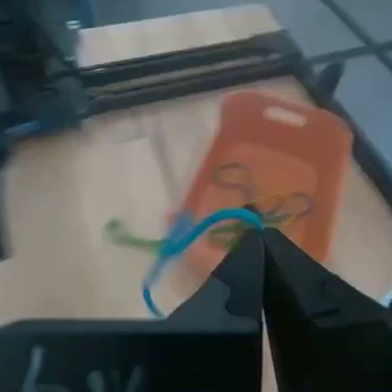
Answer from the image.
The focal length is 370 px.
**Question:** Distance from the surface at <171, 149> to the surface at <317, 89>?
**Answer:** 0.221 m

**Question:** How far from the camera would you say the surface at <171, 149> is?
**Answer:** 0.459 m

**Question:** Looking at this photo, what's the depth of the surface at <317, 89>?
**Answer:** 0.497 m

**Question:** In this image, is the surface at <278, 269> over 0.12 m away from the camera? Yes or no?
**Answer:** no

